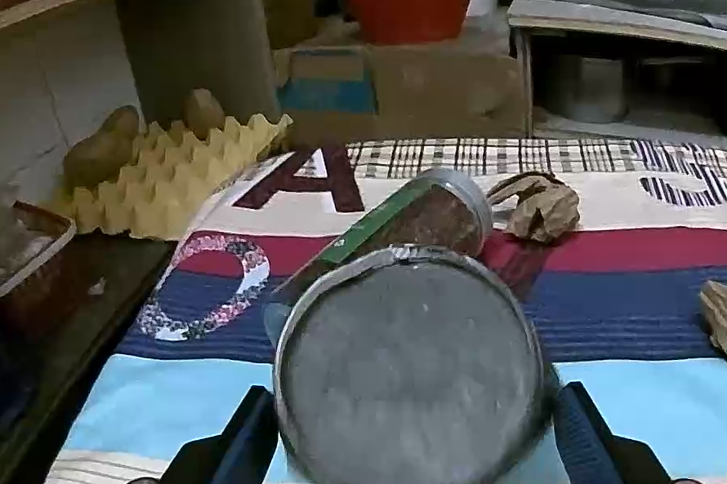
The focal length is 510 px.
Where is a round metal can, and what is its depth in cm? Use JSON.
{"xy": [411, 375], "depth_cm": 10.2}
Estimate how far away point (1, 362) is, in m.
0.307
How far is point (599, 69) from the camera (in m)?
0.764
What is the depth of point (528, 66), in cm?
69.7
